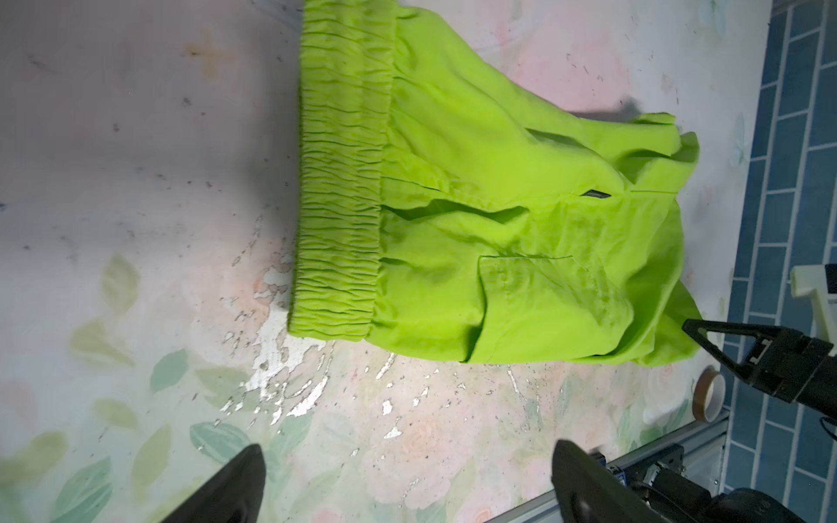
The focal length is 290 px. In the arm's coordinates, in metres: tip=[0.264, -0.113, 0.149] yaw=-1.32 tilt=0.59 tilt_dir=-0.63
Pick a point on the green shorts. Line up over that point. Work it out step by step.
Green shorts: pixel (489, 240)
Where the gripper would land: (315, 340)
Offset right in the picture ≈ 0.130 m
Offset up in the picture ≈ 0.069 m
Picture right, in the arm's axes = (cos(yaw), sin(yaw)) = (cos(-1.32), sin(-1.32)) = (0.248, -0.969)
Picture up, in the arm's axes = (-sin(yaw), cos(yaw)) = (0.969, 0.248)
Move = offset right * picture right + offset up * picture up = 0.130 * (0.248, -0.969) + 0.069 * (0.969, 0.248) = (0.099, -0.109) m
Goal = tip + move = (0.264, -0.113) + (0.099, -0.109) = (0.363, -0.222) m
Length of the move = sqrt(0.099^2 + (-0.109)^2) = 0.147 m
Already lined up (within 0.02 m)? 0.147 >= 0.02, so no
